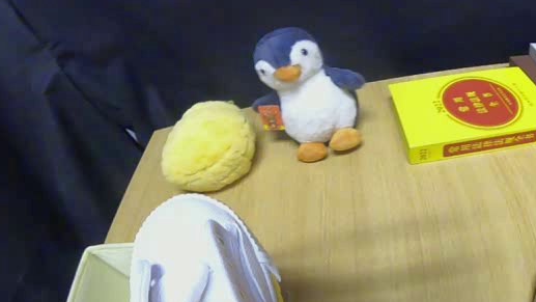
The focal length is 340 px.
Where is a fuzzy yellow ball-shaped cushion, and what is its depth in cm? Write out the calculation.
Position in the image: (208, 146)
Opposite edges: (163, 144), (255, 149)
Size in pixels = √((255 − 163)² + (149 − 144)²) = 92 px
Real size ≈ 15.2 cm
Distance = focal length × real size / size in pixels = 340 × 15.2 / 92 = 56.2 cm
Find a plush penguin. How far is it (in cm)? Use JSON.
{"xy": [310, 94], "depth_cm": 49.3}
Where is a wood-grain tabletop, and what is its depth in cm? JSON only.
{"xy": [424, 239], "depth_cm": 38.8}
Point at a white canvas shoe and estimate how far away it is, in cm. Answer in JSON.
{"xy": [201, 292], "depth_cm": 11.9}
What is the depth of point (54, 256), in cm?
86.5
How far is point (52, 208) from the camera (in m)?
0.90
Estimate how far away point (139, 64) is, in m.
0.88
